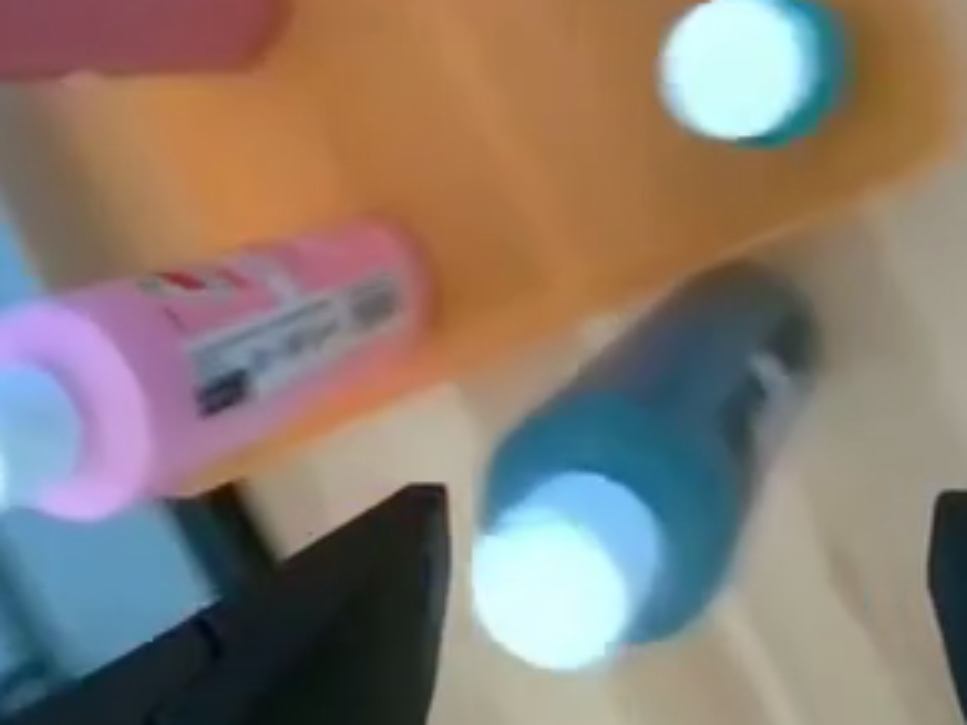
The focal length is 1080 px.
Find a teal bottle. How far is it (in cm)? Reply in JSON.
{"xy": [629, 487], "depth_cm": 18.2}
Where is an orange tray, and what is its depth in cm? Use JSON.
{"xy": [516, 108], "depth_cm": 32.4}
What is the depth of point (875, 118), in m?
0.292
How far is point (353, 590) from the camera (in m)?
0.078
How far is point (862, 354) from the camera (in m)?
0.310
